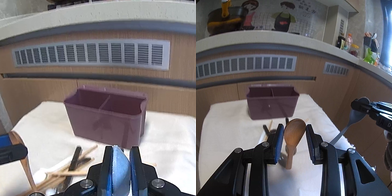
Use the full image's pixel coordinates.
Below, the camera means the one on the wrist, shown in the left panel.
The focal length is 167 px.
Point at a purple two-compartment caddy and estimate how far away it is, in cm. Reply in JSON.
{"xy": [106, 121], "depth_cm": 35.4}
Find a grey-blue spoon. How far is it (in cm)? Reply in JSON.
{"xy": [121, 175], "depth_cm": 9.9}
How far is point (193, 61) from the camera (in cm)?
40.1
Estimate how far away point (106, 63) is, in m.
0.47
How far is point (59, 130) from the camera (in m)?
0.46
